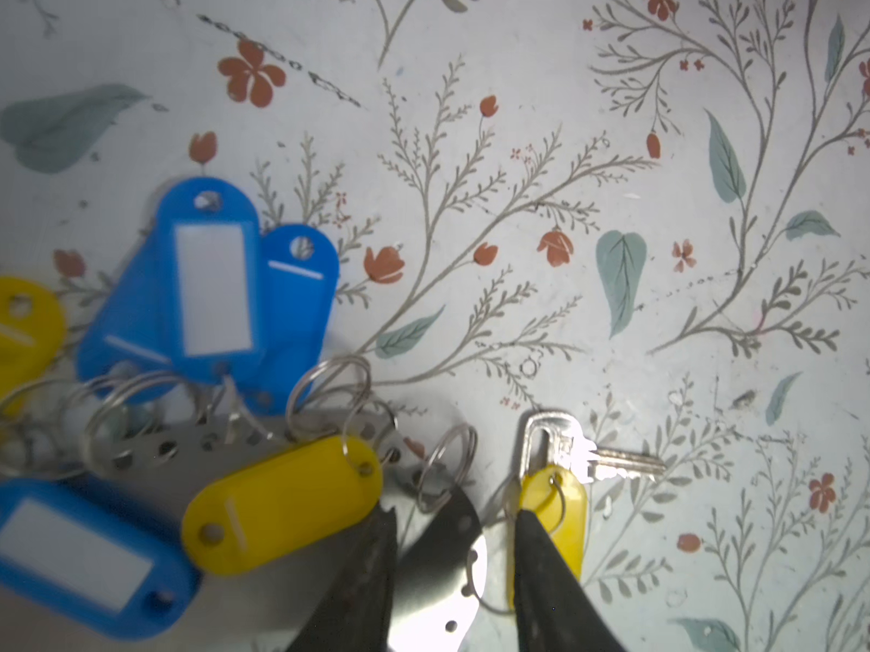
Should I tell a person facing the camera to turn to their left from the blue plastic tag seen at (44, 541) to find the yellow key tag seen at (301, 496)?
yes
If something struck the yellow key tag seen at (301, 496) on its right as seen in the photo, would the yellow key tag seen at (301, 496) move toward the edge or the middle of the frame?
the edge
